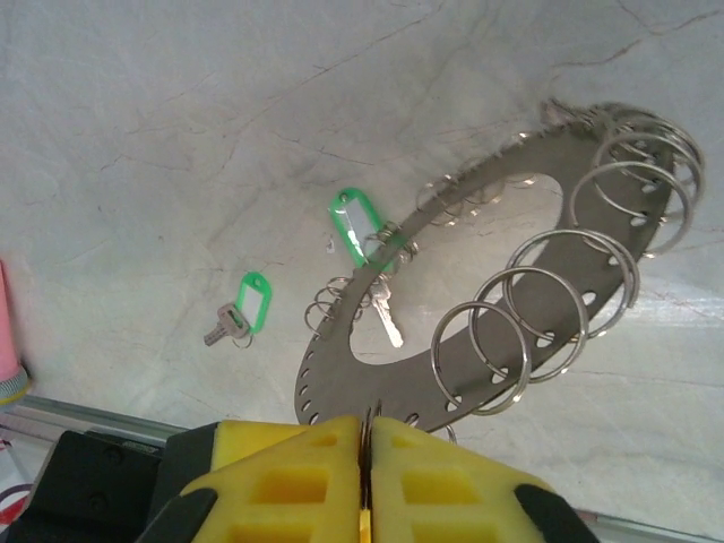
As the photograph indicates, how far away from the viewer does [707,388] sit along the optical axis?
0.197m

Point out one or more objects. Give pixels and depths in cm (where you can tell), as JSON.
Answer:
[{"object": "green plastic tag", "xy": [360, 226], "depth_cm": 24.0}, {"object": "pale marbled desk", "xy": [171, 113], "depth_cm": 26.6}, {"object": "keyring", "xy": [523, 182]}]

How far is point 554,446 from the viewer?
242 millimetres

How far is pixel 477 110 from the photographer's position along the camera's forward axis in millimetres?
194

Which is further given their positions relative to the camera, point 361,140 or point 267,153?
point 267,153

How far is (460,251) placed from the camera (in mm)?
222

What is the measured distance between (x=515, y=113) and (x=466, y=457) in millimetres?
160

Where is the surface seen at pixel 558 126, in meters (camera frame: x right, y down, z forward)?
(0.083, -0.060, 0.182)

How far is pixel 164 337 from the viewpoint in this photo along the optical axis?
0.355 meters

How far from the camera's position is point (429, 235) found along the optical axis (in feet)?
0.743

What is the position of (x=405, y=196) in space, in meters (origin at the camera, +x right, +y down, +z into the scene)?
(0.025, -0.039, 0.224)

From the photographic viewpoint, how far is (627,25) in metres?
0.162

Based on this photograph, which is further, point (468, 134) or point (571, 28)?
point (468, 134)

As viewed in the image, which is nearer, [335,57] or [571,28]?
[571,28]

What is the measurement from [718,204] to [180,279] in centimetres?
30.8

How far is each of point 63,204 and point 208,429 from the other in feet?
1.020

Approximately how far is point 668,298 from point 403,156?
133 mm

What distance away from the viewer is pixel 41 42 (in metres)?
0.289
